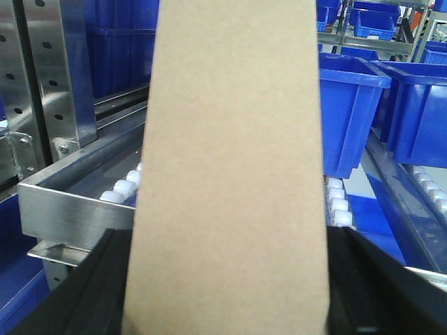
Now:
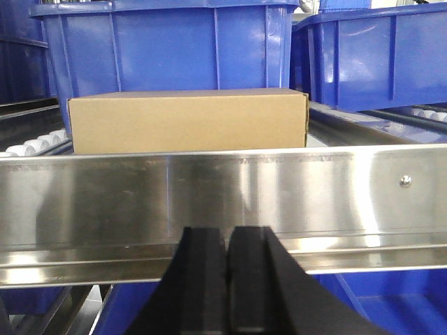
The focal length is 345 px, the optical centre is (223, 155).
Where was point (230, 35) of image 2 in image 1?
[321, 101]
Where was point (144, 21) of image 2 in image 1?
hidden
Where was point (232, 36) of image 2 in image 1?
[323, 102]
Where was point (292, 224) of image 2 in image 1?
hidden
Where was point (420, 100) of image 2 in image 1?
out of view
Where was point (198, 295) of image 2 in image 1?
on the gripper
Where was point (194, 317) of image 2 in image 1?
on the gripper
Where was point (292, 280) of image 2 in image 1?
on the gripper
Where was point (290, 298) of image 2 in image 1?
on the gripper
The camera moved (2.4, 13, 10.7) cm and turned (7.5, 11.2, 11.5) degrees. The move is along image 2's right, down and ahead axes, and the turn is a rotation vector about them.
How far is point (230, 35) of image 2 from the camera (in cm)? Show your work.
In image 1: (321, 101)
Lens distortion: small
Corrected for the turn = (321, 101) rotated by (-7.5, -11.2, -11.5) degrees = (243, 136)
Disparity in y = 136 - 35 = 101 px
Pixels from centre = 136 - 155 = -19 px
Depth = (focal length · move down - pixels from centre · move ahead) / disparity = (345 · 13 - (-19) · 10.7) / 101 = (4485 - (-203.3)) / 101 = 4688.3 / 101 = 46.4 cm
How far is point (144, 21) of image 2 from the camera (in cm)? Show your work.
In image 1: hidden, so can't triangulate
Estimated depth ≈ 46.0 cm
